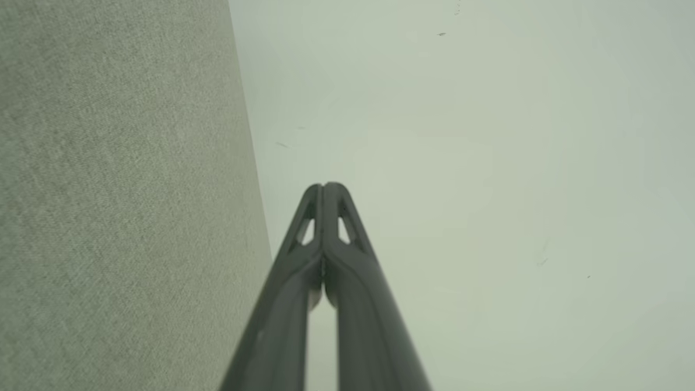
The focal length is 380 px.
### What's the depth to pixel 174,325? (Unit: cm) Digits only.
26.4

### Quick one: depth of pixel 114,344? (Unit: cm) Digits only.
20.1

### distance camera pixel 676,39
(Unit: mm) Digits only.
457

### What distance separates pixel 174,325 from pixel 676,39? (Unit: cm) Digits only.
62.2

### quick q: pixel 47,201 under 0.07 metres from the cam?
nope

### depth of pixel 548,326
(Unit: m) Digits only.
0.672

